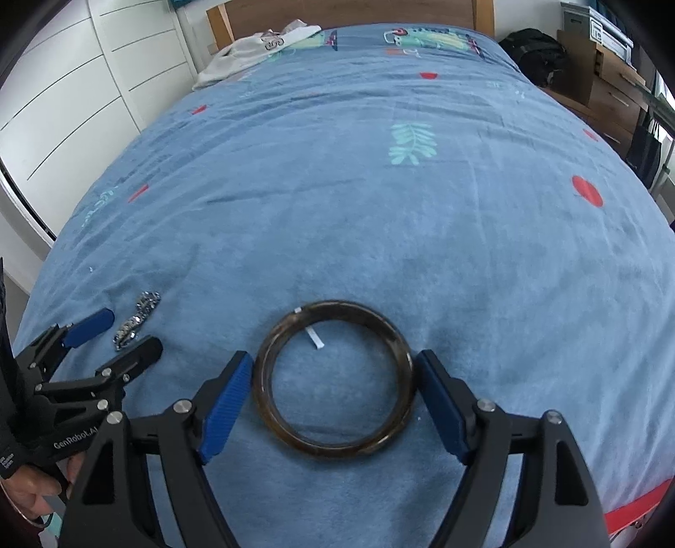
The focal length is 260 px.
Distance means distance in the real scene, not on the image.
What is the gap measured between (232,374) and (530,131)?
1.317 ft

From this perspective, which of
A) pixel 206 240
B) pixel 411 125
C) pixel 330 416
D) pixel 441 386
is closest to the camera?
pixel 441 386

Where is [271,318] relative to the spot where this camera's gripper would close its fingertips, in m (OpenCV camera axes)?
(-0.034, -0.018, 0.005)

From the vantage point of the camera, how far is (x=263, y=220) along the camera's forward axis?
17.8 cm

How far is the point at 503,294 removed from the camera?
0.121m

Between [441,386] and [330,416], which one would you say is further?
[330,416]

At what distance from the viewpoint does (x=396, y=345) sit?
0.113m

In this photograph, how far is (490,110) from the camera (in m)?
0.255

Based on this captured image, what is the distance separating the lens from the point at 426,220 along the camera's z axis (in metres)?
0.157

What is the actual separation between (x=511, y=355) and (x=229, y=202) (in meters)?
0.226

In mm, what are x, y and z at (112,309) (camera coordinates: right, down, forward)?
(-192, 22, 163)

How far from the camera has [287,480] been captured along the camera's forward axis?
89 mm

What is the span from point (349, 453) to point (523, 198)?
21.2cm

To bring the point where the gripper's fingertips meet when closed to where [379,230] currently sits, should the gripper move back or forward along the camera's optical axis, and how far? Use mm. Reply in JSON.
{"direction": "forward", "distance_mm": 28}

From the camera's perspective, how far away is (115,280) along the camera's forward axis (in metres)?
0.183

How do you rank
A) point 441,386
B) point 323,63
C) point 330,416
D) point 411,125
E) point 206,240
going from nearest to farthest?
point 441,386 → point 330,416 → point 206,240 → point 411,125 → point 323,63

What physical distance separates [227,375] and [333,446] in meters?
0.052

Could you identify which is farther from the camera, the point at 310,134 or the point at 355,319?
the point at 310,134

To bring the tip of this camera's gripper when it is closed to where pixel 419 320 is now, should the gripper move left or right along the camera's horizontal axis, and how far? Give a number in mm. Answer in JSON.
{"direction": "right", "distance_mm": 41}

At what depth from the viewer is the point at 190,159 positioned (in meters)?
0.280

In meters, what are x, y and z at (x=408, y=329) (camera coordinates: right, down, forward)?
(0.036, 0.022, 0.121)

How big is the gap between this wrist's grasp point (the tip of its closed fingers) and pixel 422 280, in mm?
61

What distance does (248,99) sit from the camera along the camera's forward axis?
398 millimetres

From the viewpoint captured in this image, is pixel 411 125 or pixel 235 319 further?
pixel 411 125

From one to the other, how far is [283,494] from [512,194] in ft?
0.804

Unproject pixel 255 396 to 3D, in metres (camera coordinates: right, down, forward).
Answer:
(-0.036, 0.052, 0.108)

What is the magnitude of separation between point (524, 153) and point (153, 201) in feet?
1.382
